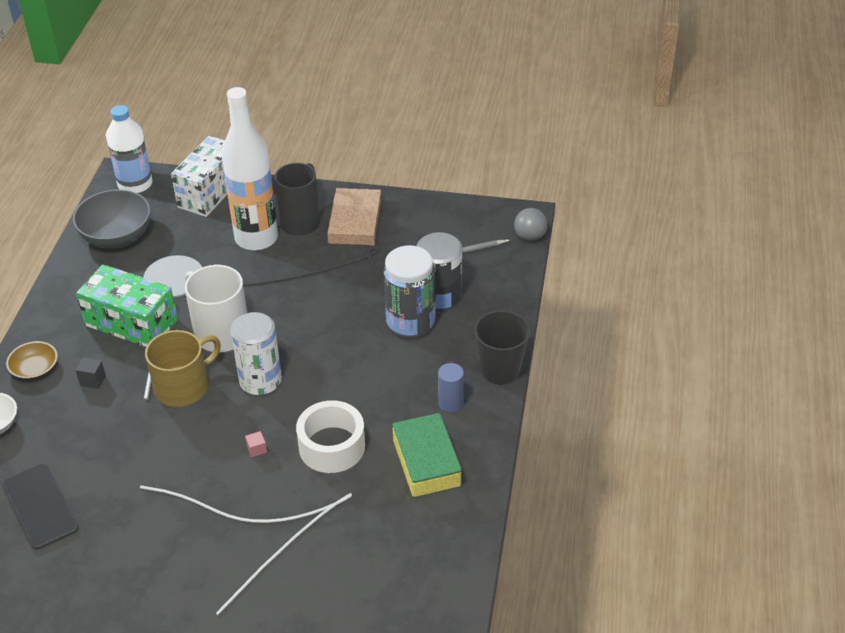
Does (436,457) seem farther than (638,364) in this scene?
No

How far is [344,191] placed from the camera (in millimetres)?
2308

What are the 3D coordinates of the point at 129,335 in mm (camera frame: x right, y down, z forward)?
(-470, 30, 2073)

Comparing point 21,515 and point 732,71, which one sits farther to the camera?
point 732,71

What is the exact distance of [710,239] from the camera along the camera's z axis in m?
3.275

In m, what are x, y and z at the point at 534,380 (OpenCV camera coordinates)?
(0.254, 0.145, 2.944)

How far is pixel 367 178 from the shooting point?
136.48 inches

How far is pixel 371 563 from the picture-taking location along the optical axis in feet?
5.834

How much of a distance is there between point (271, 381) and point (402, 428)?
0.749 ft

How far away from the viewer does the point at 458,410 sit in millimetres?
1970

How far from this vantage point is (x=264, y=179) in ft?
7.039

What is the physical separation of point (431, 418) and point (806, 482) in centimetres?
115.8

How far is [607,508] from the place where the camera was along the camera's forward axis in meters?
2.687

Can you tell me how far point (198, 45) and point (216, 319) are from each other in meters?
2.118

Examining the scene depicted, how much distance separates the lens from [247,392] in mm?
2003

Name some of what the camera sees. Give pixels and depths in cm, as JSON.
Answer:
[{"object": "mug", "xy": [297, 199], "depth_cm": 220.3}]

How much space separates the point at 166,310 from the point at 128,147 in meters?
0.370

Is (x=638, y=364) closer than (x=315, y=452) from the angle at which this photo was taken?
No
